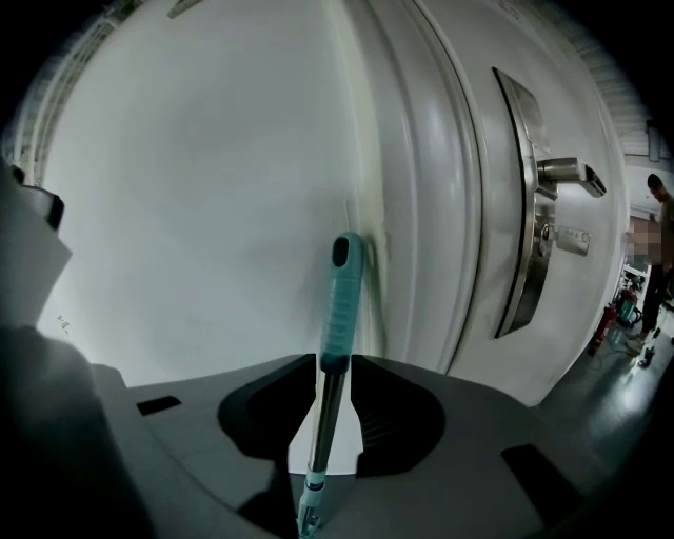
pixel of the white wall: (x=201, y=212)
